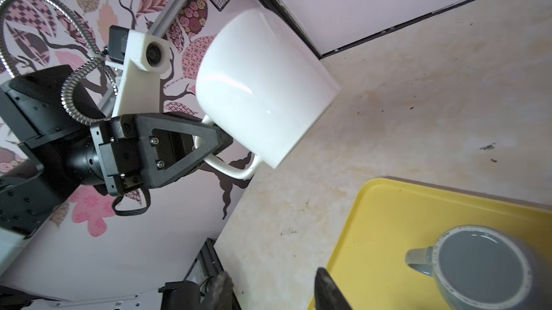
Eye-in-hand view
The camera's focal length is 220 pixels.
Horizontally in the camera view, the space between the handle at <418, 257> and the white mug at <266, 88> lies on which side of the handle, right or left?
Answer: left
Suppose the image is mirrored so that its top and bottom trade places. Is the handle then on the right or left side?
Answer: right
After a left-right flip of the picture, where would the grey mug at <504, 290> sit relative to the white mug at <266, 88>: left or right?
Answer: left
If this photo were printed and then turned round through a full circle, which side would the grey mug at <504, 290> be on, right or left?
Answer: right
